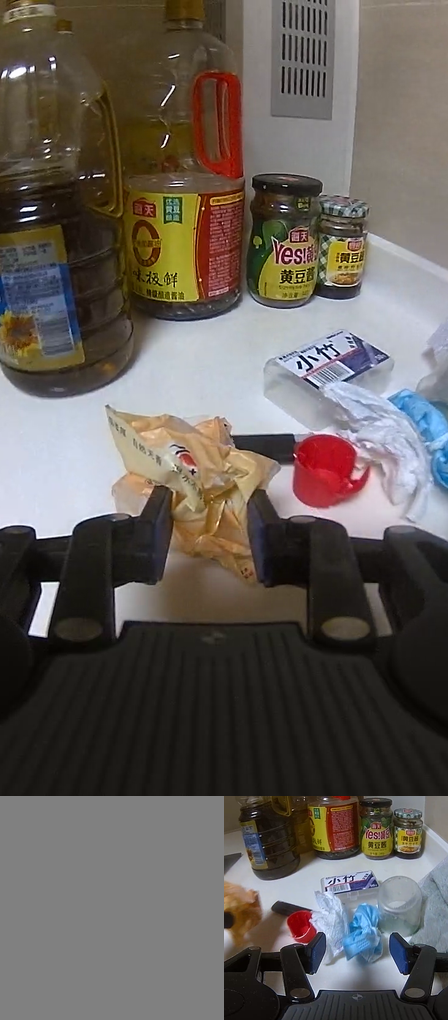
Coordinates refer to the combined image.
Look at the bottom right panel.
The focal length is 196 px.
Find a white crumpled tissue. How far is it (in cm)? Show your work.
Pixel: (331, 917)
Edge pixels: (316, 929), (347, 918)
Apparent size = √((347 − 316)² + (929 − 918)²) = 33 px
Actual size ≈ 3.7 cm
Distance = focal length × actual size ÷ apparent size = 196 × 3.7 ÷ 33 = 22.0 cm
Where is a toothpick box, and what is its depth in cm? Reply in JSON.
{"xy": [349, 884], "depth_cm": 28.1}
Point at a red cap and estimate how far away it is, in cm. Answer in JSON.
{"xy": [301, 925], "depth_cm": 23.6}
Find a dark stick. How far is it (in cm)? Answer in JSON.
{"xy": [287, 907], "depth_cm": 28.1}
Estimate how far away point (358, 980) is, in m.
0.188
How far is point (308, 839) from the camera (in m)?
0.437
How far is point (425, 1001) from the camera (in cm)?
5.3
